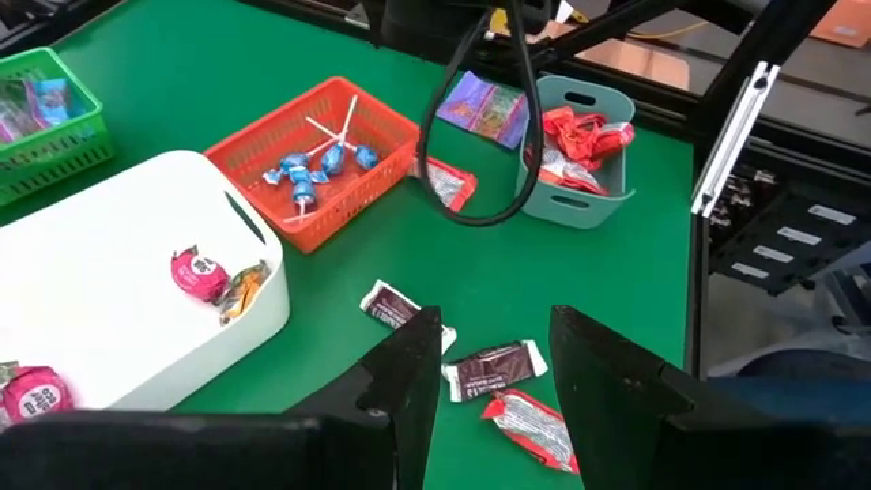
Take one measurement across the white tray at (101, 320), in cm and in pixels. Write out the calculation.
True size ≈ 15.1 cm
Edges: (88, 189), (184, 397)
Size in the image = √((184 − 88)² + (397 − 189)²) = 229 px
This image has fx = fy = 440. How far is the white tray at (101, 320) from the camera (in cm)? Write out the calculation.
Distance from the camera = focal length × true size / size in the image = 440 × 15.1 / 229 = 29.0 cm
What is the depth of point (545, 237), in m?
0.413
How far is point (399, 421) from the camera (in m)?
0.062
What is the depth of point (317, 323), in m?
0.345
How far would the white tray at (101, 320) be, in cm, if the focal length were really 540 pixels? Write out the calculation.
Distance from the camera = focal length × true size / size in the image = 540 × 15.1 / 229 = 35.6 cm
